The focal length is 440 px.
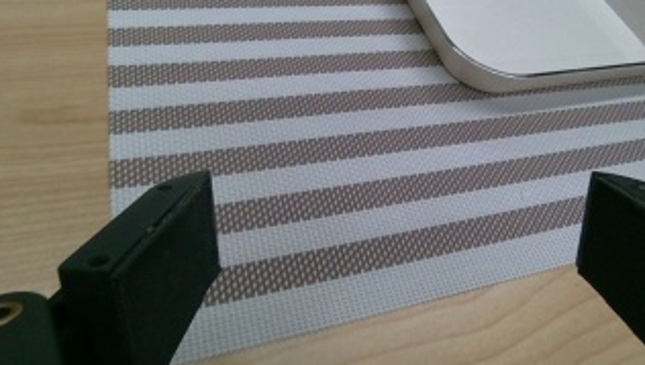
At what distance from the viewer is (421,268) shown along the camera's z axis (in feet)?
0.506

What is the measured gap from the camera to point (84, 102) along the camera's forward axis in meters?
0.170

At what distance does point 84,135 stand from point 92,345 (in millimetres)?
116

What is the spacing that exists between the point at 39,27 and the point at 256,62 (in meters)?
0.086

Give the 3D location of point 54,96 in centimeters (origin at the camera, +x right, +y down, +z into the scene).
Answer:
(-9.8, -3.2, 16.9)

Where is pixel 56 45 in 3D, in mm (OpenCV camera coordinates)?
(-104, -54, 181)

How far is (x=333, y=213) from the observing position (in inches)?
6.33

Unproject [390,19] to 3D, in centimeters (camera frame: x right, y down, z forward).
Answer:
(3.5, -8.3, 22.2)

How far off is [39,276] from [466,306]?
13.3 centimetres

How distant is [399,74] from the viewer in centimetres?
20.2

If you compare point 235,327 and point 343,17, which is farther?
point 343,17

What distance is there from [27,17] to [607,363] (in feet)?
0.841

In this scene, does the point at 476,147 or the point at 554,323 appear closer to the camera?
the point at 554,323

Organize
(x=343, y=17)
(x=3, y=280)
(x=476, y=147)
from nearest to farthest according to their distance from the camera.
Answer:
(x=3, y=280) < (x=476, y=147) < (x=343, y=17)

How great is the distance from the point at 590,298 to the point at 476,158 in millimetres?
69

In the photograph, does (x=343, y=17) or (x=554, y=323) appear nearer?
(x=554, y=323)

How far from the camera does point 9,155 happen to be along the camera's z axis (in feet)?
0.509

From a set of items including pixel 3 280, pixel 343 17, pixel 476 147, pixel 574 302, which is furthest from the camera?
pixel 343 17

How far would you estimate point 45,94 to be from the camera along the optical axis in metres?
0.169

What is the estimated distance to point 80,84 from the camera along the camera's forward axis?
17.4 cm

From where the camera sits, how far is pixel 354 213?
162 millimetres

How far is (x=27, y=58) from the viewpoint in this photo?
0.579 ft

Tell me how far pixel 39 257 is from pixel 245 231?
60mm
